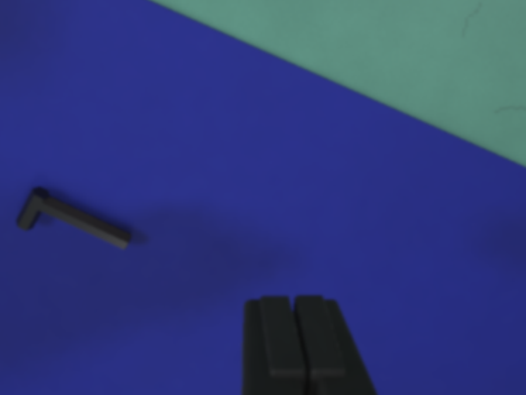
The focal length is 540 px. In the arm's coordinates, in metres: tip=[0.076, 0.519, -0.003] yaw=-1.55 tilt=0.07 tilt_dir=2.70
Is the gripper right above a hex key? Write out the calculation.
Hex key: pixel (69, 216)
Going straight down, the gripper lands at: (268, 186)
Offset right in the image ~ -0.068 m
Offset up in the image ~ -0.009 m
Image right, in the arm's axes = (cos(yaw), sin(yaw)) = (cos(-1.55), sin(-1.55)) = (0.021, -1.000)
Image up, in the arm's axes = (-sin(yaw), cos(yaw)) = (1.000, 0.021)
Move = offset right * image right + offset up * image up = -0.068 * (0.021, -1.000) + (-0.009) * (1.000, 0.021) = (-0.010, 0.068) m
New position = tip + move = (0.076, 0.519) + (-0.010, 0.068) = (0.066, 0.587) m
Length of the move = sqrt((-0.010)**2 + 0.068**2) = 0.069 m
Lined up (within 0.02 m)? 0.069 >= 0.02, so no
